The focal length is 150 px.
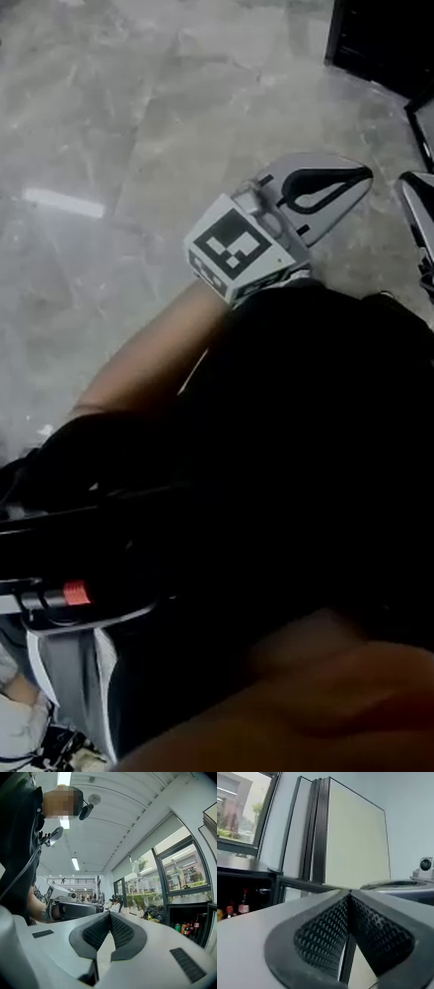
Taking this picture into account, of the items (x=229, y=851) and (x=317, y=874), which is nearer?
(x=317, y=874)

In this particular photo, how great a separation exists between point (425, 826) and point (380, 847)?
0.527 metres

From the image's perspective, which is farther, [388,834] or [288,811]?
[388,834]

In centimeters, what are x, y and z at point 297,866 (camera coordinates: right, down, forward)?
(-23.2, -11.1, 125.7)

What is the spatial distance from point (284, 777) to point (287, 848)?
0.722 meters

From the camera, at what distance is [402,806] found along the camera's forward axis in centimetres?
137.0

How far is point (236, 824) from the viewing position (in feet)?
4.135

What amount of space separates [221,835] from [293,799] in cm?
74.1

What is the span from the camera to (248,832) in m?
1.352

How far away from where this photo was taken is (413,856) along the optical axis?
136.8 centimetres

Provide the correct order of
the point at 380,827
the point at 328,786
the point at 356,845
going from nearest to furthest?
the point at 328,786 → the point at 356,845 → the point at 380,827

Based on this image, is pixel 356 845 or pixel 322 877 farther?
pixel 356 845

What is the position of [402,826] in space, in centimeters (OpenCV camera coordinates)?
(83.7, -54.3, 141.7)

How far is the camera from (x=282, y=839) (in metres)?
1.247

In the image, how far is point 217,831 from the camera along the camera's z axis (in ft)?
3.866

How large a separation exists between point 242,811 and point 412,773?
6.294ft

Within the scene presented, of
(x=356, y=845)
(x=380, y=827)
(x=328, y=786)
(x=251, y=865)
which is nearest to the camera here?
(x=251, y=865)

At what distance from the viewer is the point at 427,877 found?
186mm

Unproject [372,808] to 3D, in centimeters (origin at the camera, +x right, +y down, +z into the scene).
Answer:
(48.5, -73.2, 136.0)

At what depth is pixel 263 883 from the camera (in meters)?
0.737

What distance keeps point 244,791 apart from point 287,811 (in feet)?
1.657

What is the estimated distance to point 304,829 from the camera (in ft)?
3.993

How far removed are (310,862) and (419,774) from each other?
5.032 ft
